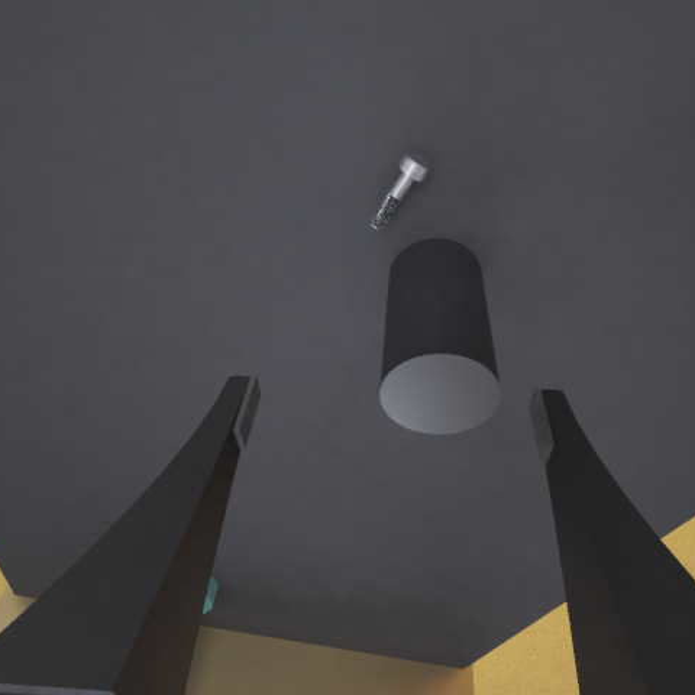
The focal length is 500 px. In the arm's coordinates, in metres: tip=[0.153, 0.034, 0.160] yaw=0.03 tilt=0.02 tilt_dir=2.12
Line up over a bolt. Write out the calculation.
Bolt: at (393, 199)
Where the gripper would land: (404, 193)
Offset right in the picture ≈ -0.004 m
Offset up in the picture ≈ 0.002 m
Picture right, in the arm's axes = (cos(yaw), sin(yaw)) = (cos(0.03), sin(0.03)) = (1.000, 0.030)
Picture up, in the arm's axes = (-sin(yaw), cos(yaw)) = (-0.030, 1.000)
Move = offset right * picture right + offset up * picture up = -0.004 * (1.000, 0.030) + 0.002 * (-0.030, 1.000) = (-0.004, 0.002) m
Goal = tip + move = (0.153, 0.034) + (-0.004, 0.002) = (0.149, 0.036) m
Distance to move = sqrt((-0.004)^2 + 0.002^2) = 0.004 m
Lined up before the move (within 0.02 m)? 0.004 < 0.02, so yes
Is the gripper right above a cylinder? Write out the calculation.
Cylinder: at (437, 340)
Where the gripper would land: (404, 193)
Offset right in the picture ≈ 0.013 m
Offset up in the picture ≈ -0.019 m
Picture right, in the arm's axes = (cos(yaw), sin(yaw)) = (cos(0.03), sin(0.03)) = (1.000, 0.030)
Picture up, in the arm's axes = (-sin(yaw), cos(yaw)) = (-0.030, 1.000)
Move = offset right * picture right + offset up * picture up = 0.013 * (1.000, 0.030) + (-0.019) * (-0.030, 1.000) = (0.014, -0.019) m
Goal = tip + move = (0.153, 0.034) + (0.014, -0.019) = (0.167, 0.015) m
Distance to move = sqrt(0.014^2 + (-0.019)^2) = 0.024 m
Lined up (within 0.02 m)? 0.024 >= 0.02, so no
